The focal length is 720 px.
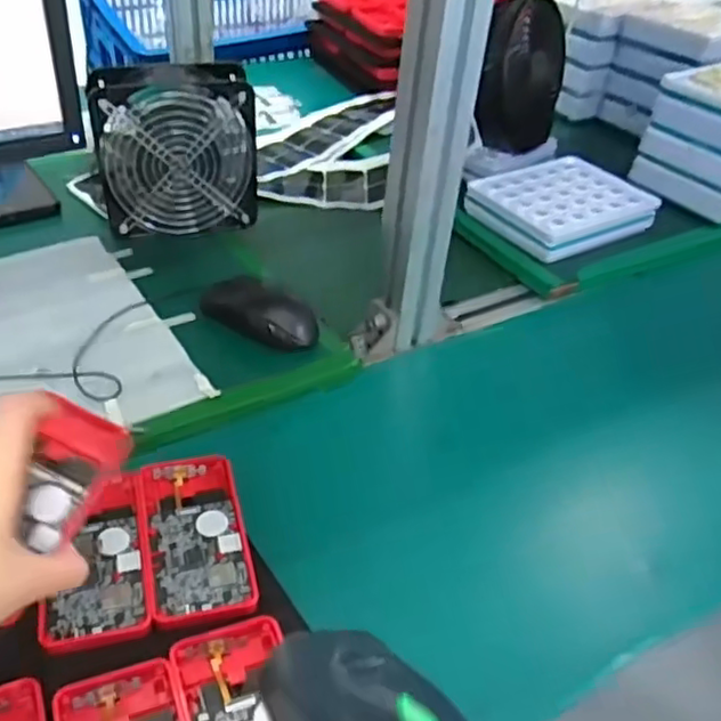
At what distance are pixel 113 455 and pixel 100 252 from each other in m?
0.355

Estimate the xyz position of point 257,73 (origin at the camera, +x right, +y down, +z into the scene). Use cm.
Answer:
(-18.3, -49.1, 128.8)

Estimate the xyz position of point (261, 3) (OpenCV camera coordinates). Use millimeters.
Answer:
(-238, -826, 1759)

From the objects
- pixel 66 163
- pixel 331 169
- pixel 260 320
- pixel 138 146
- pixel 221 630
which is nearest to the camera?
pixel 221 630

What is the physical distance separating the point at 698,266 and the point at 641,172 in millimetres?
177

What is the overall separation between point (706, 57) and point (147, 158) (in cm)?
71.4

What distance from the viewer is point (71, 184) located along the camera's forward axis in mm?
810

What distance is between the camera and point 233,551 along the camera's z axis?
43.3 centimetres

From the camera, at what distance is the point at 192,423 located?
0.536m

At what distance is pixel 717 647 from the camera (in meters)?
1.287

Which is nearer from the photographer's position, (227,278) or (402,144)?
(402,144)

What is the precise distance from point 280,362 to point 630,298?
43.7cm

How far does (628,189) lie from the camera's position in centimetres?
84.0

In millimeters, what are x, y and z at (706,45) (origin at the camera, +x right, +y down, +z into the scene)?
(422, -384, 961)

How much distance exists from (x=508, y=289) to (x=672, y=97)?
314 millimetres

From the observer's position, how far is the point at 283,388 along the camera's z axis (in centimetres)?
57.4

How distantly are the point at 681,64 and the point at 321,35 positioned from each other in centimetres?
57.0

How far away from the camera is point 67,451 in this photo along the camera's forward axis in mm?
389

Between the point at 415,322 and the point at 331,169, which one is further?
the point at 331,169

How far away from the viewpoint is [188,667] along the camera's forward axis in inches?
14.67

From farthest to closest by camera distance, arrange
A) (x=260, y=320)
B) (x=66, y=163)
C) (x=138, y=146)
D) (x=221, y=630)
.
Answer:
1. (x=66, y=163)
2. (x=138, y=146)
3. (x=260, y=320)
4. (x=221, y=630)

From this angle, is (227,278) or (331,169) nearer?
(227,278)

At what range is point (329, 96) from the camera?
1.260 metres
